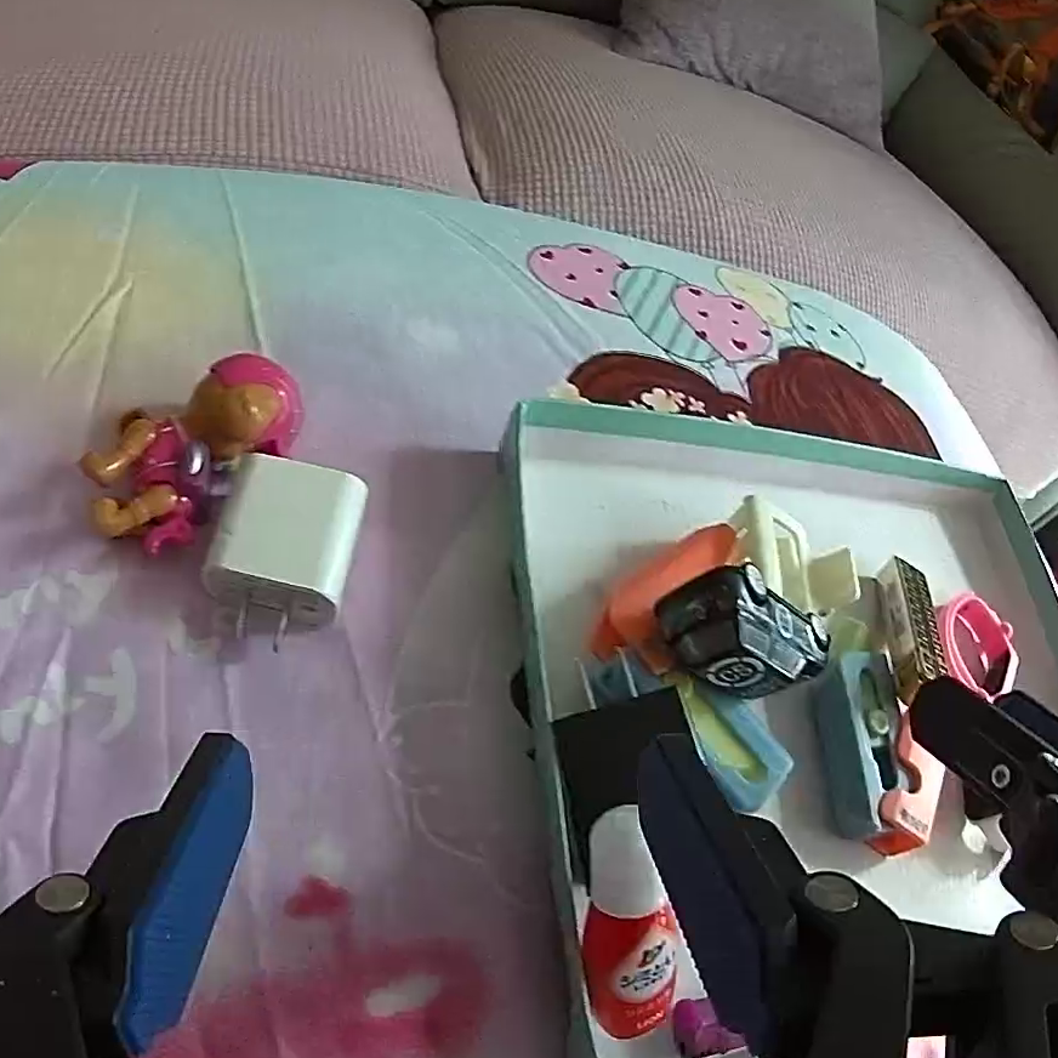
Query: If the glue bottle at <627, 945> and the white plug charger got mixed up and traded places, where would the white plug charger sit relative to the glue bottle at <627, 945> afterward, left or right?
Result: Right.
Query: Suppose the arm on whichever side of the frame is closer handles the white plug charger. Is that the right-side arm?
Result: No.
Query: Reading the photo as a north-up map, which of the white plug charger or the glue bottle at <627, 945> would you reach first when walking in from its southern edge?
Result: The glue bottle.
